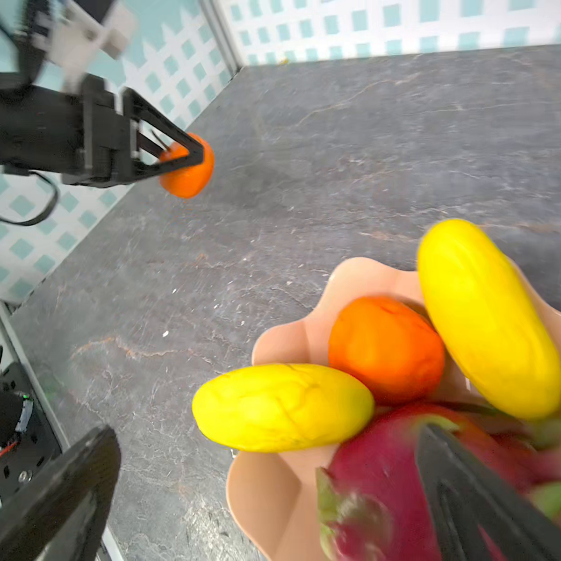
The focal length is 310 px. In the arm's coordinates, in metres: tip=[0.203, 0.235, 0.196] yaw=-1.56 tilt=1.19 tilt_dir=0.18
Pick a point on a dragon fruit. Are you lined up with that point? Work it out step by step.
Dragon fruit: pixel (375, 466)
Going straight down, the gripper lands at: (338, 488)
Gap right in the image ≈ 0.021 m
Gap up in the image ≈ 0.007 m
Image right, in the arm's axes = (cos(yaw), sin(yaw)) = (cos(-1.56), sin(-1.56)) = (0.011, -1.000)
Image up, in the arm's axes = (-sin(yaw), cos(yaw)) = (1.000, 0.011)
Move = gap right × image right + gap up × image up = 0.021 × (0.011, -1.000) + 0.007 × (1.000, 0.011) = (0.007, -0.021) m
Goal = tip + move = (0.203, 0.235) + (0.007, -0.021) = (0.210, 0.214) m
Length of the move = √(0.007² + (-0.021)²) = 0.022 m
Lined up (within 0.02 m)? 0.022 ≥ 0.02, so no
